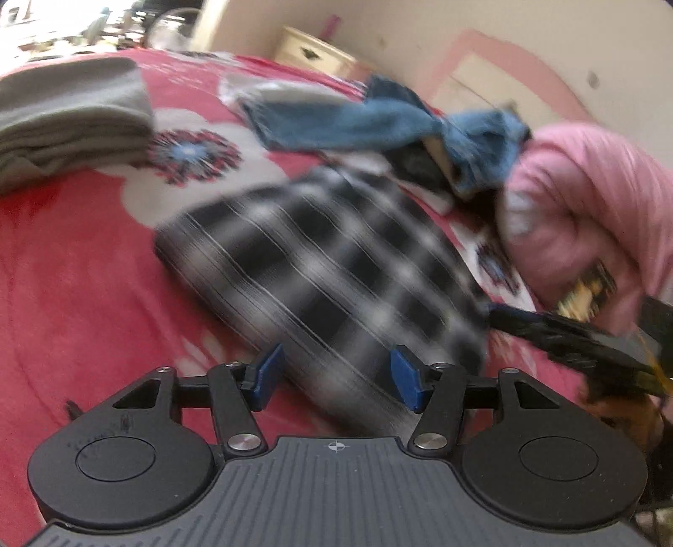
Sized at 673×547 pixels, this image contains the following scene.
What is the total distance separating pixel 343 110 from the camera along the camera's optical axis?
484 millimetres

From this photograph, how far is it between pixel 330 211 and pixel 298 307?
101 mm

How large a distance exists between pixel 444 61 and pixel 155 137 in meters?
1.352

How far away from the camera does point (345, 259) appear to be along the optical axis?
9.15 inches

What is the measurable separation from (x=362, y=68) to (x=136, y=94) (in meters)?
1.191

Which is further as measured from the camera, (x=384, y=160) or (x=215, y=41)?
(x=215, y=41)

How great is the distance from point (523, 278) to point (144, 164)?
0.550 metres

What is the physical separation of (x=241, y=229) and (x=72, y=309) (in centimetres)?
12.5

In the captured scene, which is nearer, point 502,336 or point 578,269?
point 502,336

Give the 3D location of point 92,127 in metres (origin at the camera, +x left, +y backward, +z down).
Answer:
(0.218, -0.193, -0.134)

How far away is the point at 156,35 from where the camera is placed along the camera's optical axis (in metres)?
1.138

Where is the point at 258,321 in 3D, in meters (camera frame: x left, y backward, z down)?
(0.045, -0.173, 0.024)

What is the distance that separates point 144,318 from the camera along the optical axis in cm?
16.5

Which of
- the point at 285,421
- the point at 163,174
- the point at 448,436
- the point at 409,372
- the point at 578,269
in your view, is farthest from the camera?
the point at 578,269

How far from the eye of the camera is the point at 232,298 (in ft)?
0.575

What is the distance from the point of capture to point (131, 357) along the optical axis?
14.7cm

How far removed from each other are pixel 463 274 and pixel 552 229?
0.239m

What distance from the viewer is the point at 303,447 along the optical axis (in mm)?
59

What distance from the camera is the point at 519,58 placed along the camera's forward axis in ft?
3.059

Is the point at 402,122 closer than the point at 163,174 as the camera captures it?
No

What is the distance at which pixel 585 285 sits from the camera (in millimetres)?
395

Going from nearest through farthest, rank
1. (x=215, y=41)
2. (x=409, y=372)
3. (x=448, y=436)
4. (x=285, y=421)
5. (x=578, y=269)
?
(x=448, y=436)
(x=409, y=372)
(x=285, y=421)
(x=578, y=269)
(x=215, y=41)

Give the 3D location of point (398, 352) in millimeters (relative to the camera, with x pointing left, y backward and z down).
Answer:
(-24, -121, 29)
